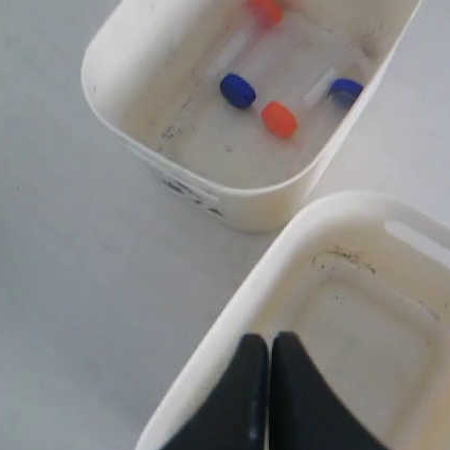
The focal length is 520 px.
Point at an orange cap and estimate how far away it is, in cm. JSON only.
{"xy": [277, 120], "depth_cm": 47.6}
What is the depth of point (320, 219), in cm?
35.6
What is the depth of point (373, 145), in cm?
49.5
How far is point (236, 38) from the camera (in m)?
0.518
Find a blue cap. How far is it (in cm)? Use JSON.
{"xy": [237, 90], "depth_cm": 48.4}
